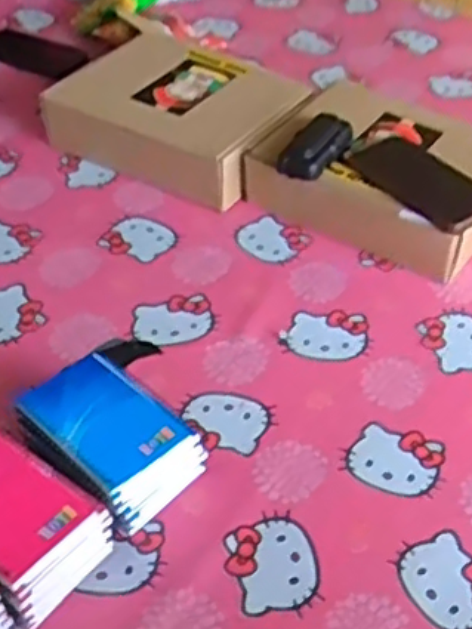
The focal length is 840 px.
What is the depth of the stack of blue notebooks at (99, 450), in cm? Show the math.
Edges: (55, 373), (171, 502)
Real size ≈ 14.5 cm
Size in the image = √((171 − 55)² + (502 − 373)²) = 173 px
Depth = focal length × real size ÷ size in the image = 840 × 14.5 ÷ 173 = 70.4 cm
